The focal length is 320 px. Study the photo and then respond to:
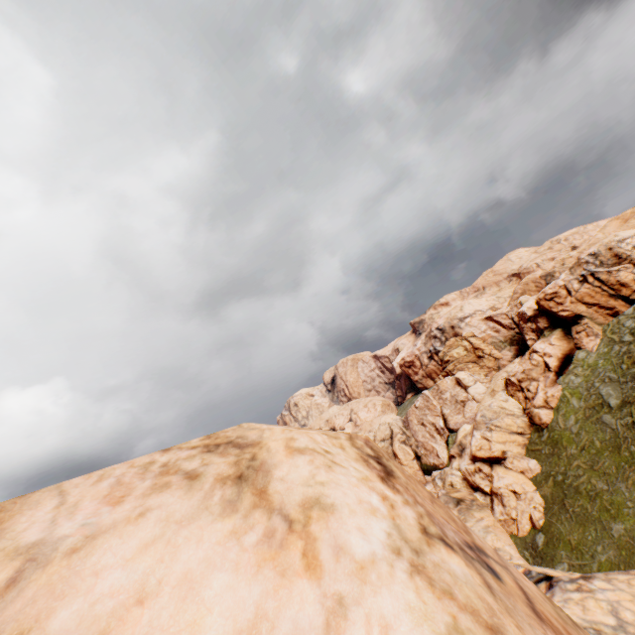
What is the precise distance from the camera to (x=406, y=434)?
4103 centimetres

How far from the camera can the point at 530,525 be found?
80.2 ft

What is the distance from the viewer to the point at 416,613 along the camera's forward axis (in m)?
1.89

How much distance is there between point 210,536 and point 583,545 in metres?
28.0

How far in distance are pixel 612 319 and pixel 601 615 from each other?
33.8 meters

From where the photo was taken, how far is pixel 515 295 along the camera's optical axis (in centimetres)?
4109

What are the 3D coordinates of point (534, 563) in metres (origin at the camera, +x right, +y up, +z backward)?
(15.24, -17.26, -22.31)

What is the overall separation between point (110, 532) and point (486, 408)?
36.8 metres

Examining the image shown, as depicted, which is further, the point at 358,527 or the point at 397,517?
the point at 397,517

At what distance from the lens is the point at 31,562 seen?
2088mm

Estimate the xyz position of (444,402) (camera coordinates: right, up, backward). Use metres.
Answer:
(16.37, -10.98, -41.09)

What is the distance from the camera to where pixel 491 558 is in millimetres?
3055

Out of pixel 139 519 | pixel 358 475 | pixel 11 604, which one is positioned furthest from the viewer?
pixel 358 475

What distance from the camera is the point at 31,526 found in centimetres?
238

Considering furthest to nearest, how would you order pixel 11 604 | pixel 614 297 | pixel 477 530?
pixel 614 297 > pixel 477 530 > pixel 11 604

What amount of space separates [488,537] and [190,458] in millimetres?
30089

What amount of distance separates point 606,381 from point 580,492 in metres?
9.26

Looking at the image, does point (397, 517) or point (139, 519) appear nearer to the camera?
point (139, 519)

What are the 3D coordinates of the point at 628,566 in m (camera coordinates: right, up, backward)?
(16.95, -13.54, -17.30)

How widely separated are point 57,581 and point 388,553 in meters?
2.15

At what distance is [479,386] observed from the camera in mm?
38406

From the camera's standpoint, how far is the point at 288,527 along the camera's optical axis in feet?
7.86

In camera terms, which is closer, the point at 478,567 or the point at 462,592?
the point at 462,592
